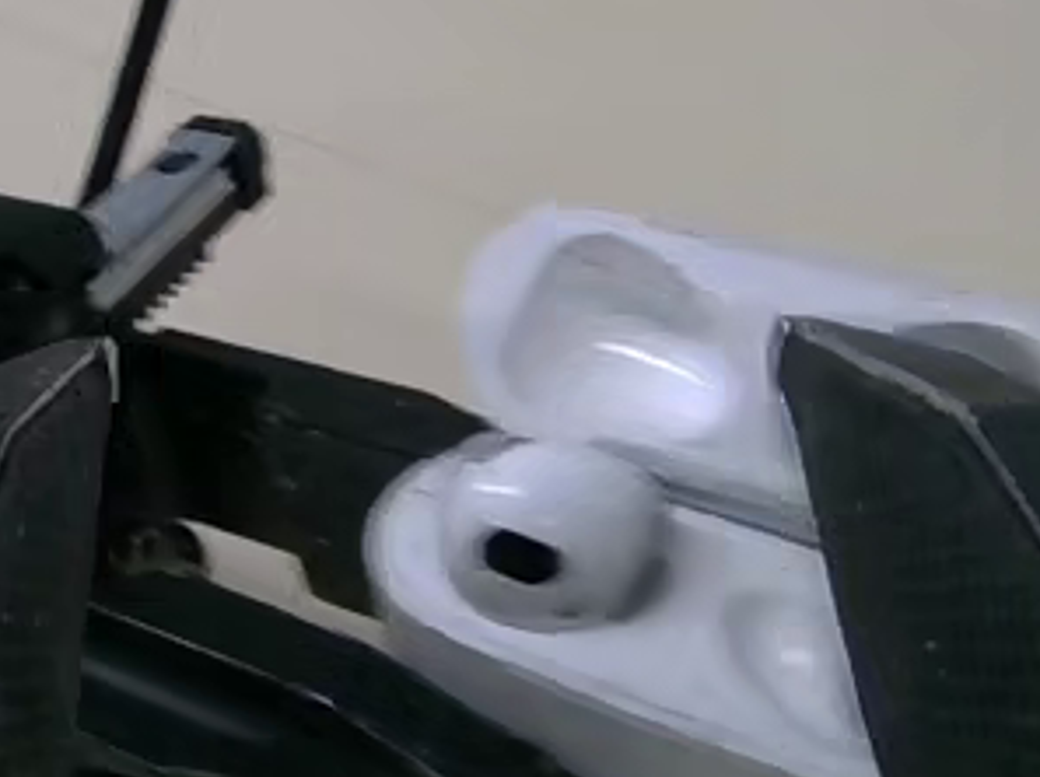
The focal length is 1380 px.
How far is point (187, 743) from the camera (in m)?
0.115
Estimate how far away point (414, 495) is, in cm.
11.4
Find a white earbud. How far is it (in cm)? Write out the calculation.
Pixel: (555, 530)
Opposite edges: (442, 535), (663, 535)
Size in pixels = 663 - 442 = 221 px
True size: about 1.6 cm
Depth = focal length * true size / size in pixels = 1380 * 1.6 / 221 = 10.0 cm
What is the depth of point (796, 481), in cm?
10.1
